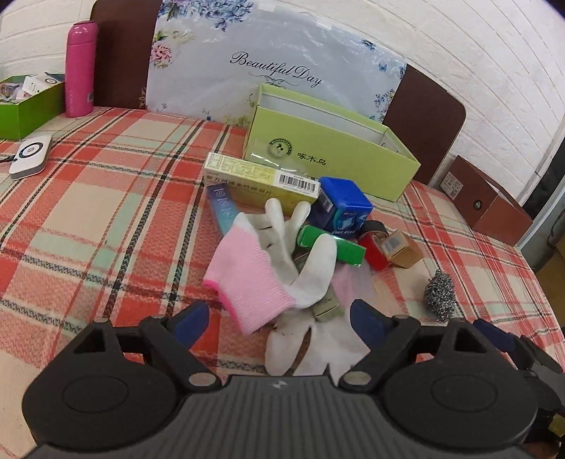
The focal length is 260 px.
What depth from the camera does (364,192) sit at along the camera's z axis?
421 millimetres

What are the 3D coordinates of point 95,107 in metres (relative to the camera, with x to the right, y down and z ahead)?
(-0.386, -0.278, 0.402)

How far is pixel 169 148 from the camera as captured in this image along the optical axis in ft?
1.109

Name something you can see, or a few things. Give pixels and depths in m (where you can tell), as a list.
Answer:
- pink-cuffed white glove (261, 268): 0.189 m
- light green box (328, 152): 0.365 m
- darker green tray (25, 106)
- steel scourer (438, 293): 0.258 m
- floral board (275, 64): 0.398 m
- yellow-green carton (258, 177): 0.250 m

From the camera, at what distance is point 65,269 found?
6.74 inches

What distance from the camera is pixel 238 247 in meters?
0.199

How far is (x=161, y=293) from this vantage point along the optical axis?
0.196 metres

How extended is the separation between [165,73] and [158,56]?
39 millimetres

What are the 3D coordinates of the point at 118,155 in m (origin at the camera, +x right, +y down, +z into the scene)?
(-0.218, -0.113, 0.296)

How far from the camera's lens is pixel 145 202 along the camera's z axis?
0.259 metres

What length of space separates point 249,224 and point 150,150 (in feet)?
0.722

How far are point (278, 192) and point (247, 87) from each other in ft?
0.974

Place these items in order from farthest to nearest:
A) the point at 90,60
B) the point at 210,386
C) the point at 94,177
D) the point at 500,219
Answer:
the point at 500,219 > the point at 90,60 > the point at 94,177 > the point at 210,386

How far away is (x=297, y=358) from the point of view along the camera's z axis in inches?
6.94

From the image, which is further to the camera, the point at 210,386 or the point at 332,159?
the point at 332,159

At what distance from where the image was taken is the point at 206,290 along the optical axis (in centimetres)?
21.2

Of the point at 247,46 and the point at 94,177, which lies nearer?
the point at 94,177
